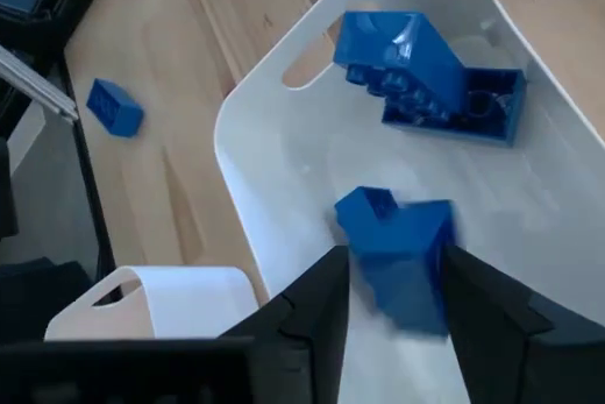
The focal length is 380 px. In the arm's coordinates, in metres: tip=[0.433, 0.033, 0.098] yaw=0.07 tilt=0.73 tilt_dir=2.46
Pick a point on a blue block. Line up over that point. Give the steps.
Blue block: at (118, 112)
Where the gripper would land: (487, 251)
Offset right in the image ~ -0.323 m
Offset up in the image ~ 0.122 m
Image right, in the arm's axes = (cos(yaw), sin(yaw)) = (cos(0.07), sin(0.07)) = (0.998, 0.070)
Image up, in the arm's axes = (-sin(yaw), cos(yaw)) = (-0.070, 0.998)
Move = offset right * image right + offset up * image up = -0.323 * (0.998, 0.070) + 0.122 * (-0.070, 0.998) = (-0.331, 0.099) m
Goal = tip + move = (0.433, 0.033) + (-0.331, 0.099) = (0.102, 0.132) m
Length of the move = sqrt((-0.331)**2 + 0.099**2) = 0.345 m
Lined up already (within 0.02 m)? 0.345 >= 0.02, so no
